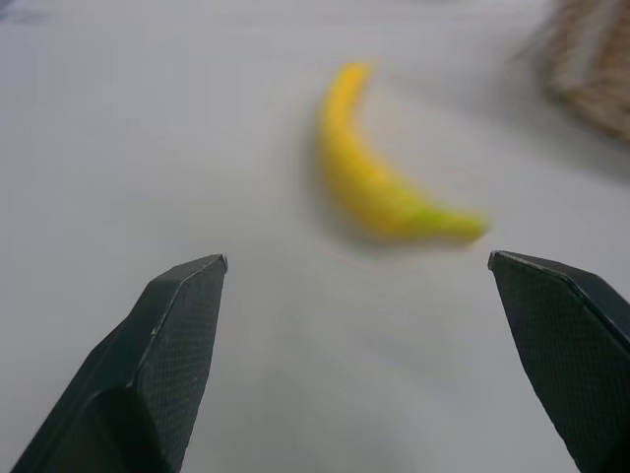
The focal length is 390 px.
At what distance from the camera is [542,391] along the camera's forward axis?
0.079 m

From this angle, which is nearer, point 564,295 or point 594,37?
point 564,295

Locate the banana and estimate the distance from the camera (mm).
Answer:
(388, 186), 182 mm

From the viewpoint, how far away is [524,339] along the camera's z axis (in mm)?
87

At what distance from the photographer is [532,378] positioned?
0.083m

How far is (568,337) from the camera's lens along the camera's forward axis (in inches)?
2.78

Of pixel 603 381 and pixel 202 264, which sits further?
pixel 202 264

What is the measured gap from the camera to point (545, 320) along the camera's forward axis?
7.8cm

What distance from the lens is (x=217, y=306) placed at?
9.6cm

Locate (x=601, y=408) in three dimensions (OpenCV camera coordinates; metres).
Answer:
(0.047, 0.028, 0.062)

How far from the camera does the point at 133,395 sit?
2.20 inches

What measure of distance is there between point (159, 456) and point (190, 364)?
0.055 ft

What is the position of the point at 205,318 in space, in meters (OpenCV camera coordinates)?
(-0.024, 0.018, 0.085)

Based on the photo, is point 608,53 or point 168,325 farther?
point 608,53

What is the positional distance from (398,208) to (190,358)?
0.407ft

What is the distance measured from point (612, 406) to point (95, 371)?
3.15 inches

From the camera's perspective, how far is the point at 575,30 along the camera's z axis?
263 millimetres

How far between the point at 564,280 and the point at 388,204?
0.108 metres
